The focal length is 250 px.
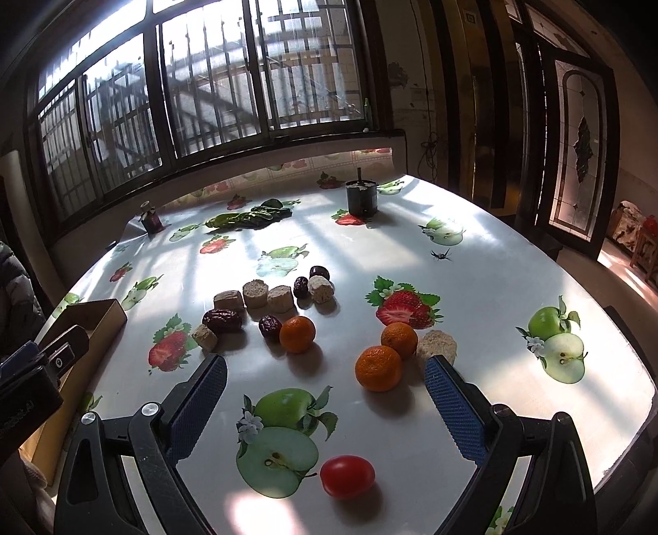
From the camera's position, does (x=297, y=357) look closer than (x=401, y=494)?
No

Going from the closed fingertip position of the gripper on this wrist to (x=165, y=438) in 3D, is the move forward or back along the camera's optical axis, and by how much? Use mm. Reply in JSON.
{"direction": "back", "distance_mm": 73}

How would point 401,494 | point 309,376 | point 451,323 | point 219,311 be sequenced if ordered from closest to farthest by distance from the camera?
point 401,494 → point 309,376 → point 451,323 → point 219,311

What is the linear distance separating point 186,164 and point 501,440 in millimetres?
1655

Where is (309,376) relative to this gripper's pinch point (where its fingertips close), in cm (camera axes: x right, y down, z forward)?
(-1.4, 4.1, 7.3)

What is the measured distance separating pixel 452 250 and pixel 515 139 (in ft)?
4.257

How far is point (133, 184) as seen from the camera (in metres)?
1.192

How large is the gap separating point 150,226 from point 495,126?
1568 mm

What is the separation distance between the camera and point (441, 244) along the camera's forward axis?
0.341 metres

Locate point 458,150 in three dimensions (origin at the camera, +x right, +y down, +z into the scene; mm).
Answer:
(732, -736, 1099)

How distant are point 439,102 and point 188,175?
4.837ft

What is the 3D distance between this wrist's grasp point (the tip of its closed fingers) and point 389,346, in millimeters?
80

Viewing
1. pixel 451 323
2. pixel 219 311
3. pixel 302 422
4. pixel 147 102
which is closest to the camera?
pixel 302 422

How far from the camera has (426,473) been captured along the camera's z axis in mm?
121

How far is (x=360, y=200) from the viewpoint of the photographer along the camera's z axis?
44.3 centimetres

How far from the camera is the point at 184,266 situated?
1.305 feet

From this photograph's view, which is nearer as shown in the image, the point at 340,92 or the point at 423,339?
the point at 423,339

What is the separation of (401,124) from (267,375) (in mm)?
1473

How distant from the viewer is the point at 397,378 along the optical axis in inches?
6.65

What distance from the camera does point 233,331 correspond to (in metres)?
0.255

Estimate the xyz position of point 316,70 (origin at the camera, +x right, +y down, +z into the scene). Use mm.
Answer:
(-48, -1197, 1034)

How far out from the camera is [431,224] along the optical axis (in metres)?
0.393

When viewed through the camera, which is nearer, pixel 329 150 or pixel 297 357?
pixel 297 357

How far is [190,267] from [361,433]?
0.375 m

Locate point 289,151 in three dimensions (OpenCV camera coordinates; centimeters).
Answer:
(-18.7, -69.6, 118.1)

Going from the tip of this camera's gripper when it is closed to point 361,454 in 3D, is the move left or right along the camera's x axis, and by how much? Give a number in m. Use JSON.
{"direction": "right", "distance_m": 0.024}

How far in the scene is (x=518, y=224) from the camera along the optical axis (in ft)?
3.800
